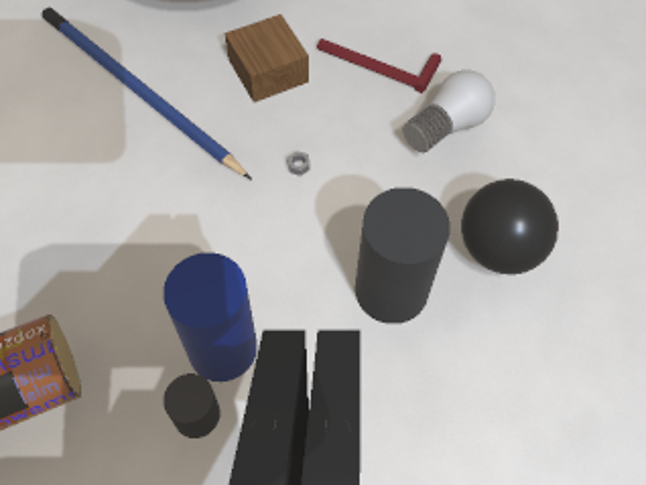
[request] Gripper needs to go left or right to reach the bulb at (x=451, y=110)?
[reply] Right.
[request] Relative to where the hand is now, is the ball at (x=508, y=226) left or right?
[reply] Right.
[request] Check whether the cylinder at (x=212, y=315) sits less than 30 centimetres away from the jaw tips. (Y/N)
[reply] Y.
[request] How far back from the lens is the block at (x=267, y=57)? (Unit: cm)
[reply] About 34.8 centimetres.
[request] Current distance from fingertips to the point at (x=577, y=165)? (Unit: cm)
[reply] About 24.7 centimetres.
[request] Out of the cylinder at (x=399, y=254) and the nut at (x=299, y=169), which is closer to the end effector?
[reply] The cylinder.
